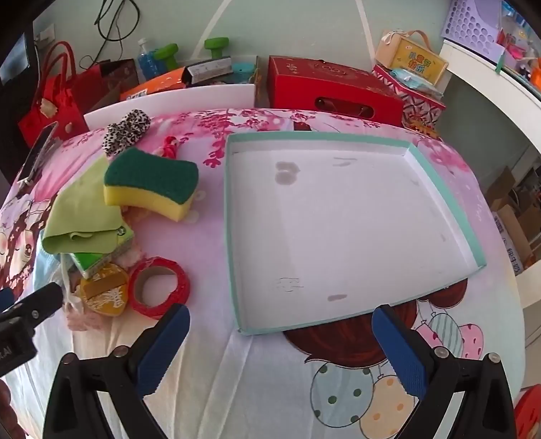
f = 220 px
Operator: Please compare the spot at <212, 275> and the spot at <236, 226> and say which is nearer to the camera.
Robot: spot at <212, 275>
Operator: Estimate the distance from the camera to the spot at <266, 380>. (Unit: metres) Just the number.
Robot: 0.138
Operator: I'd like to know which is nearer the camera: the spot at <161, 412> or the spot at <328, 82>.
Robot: spot at <161, 412>
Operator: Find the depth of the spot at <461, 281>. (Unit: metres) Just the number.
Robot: 0.190
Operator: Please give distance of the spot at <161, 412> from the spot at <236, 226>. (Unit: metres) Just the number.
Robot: 0.193
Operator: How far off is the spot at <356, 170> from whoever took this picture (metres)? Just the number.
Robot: 0.284
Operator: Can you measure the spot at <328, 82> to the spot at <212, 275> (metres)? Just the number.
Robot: 0.464
